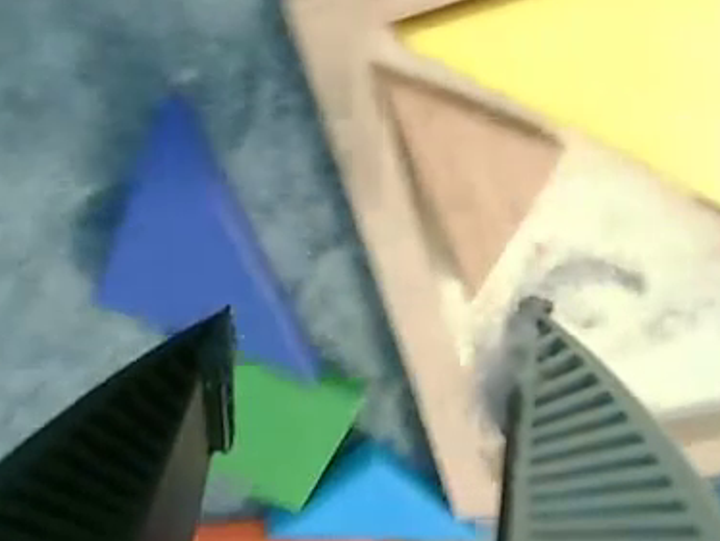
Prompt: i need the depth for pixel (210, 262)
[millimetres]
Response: 160 millimetres

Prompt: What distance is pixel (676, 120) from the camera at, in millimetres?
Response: 149 millimetres

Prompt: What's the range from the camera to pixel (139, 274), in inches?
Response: 6.3 inches

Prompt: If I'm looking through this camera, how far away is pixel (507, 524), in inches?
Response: 3.5 inches

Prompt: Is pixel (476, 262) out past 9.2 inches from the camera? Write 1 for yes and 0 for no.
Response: 0

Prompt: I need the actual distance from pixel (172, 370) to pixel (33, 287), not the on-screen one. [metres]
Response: 0.070 metres

